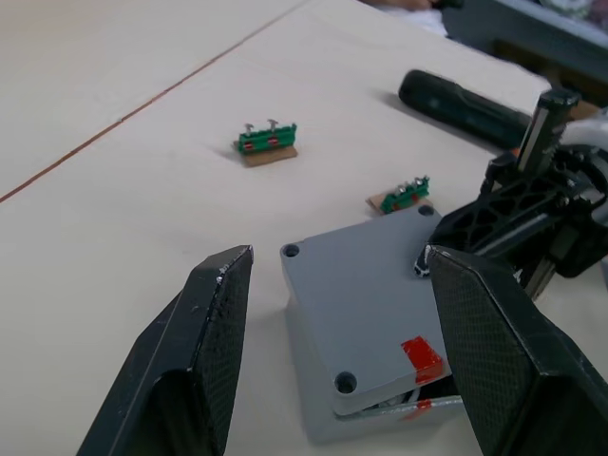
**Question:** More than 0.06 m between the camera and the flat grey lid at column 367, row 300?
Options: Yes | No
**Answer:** Yes

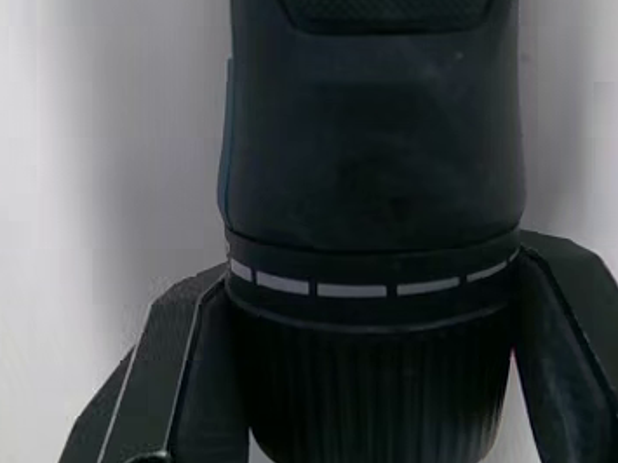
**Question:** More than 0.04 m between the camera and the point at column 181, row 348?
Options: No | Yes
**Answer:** Yes

